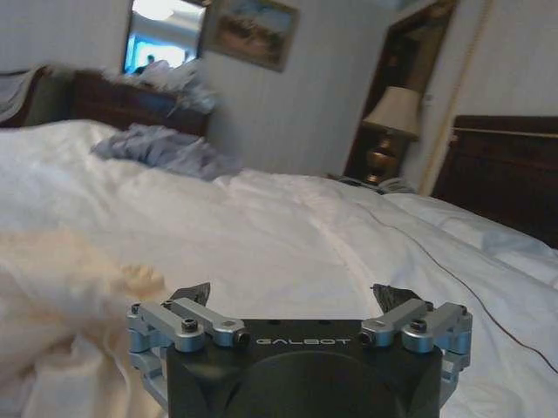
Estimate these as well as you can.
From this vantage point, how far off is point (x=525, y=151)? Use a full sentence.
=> The estimated depth of point (x=525, y=151) from the camera is 158.7 cm.
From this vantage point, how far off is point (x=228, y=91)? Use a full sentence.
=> The estimated depth of point (x=228, y=91) from the camera is 356.0 cm.
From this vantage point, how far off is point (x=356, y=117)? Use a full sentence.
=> The estimated depth of point (x=356, y=117) from the camera is 381.2 cm.
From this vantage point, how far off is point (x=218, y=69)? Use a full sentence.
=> The estimated depth of point (x=218, y=69) from the camera is 348.3 cm.
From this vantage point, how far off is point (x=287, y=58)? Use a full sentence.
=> The estimated depth of point (x=287, y=58) from the camera is 354.5 cm.
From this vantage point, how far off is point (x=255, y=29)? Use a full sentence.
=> The estimated depth of point (x=255, y=29) from the camera is 342.0 cm.
